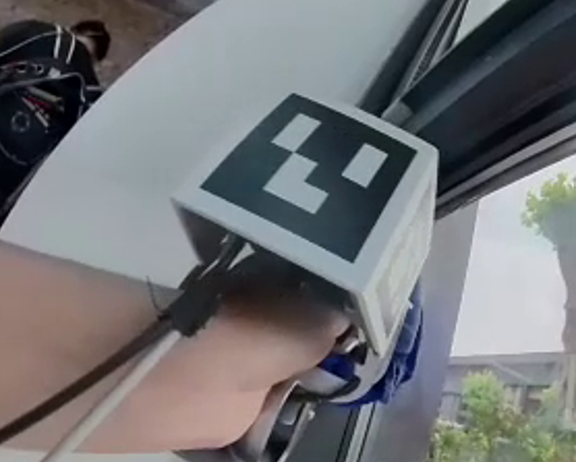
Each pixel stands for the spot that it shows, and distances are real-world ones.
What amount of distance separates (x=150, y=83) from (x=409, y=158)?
14.56 inches

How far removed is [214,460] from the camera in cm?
12.9

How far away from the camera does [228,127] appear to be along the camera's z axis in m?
0.377

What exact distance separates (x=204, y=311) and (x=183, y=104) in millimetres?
339

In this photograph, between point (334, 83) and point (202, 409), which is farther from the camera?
point (334, 83)

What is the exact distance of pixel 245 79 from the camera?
1.353 feet

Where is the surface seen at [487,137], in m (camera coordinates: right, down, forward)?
(0.167, -0.093, 0.244)

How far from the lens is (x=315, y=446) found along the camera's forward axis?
0.221m

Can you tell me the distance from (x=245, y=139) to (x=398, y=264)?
0.246 ft

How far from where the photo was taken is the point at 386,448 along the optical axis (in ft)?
0.735

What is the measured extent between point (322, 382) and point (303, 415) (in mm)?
23

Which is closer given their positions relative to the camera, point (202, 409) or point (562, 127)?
point (202, 409)

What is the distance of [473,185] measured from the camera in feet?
0.913

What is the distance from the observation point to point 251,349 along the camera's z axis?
0.380 feet

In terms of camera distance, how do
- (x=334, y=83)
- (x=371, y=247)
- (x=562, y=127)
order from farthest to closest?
(x=334, y=83)
(x=562, y=127)
(x=371, y=247)

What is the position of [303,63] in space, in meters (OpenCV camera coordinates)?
(0.011, -0.237, 0.449)

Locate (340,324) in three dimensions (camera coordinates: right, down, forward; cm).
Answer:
(2.1, 3.9, 12.8)

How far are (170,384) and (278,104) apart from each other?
11.4 centimetres

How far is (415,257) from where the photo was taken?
0.403ft

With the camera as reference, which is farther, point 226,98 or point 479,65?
point 226,98

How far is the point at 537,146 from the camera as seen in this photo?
0.683 ft

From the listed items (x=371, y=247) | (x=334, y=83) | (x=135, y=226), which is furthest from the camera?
(x=334, y=83)
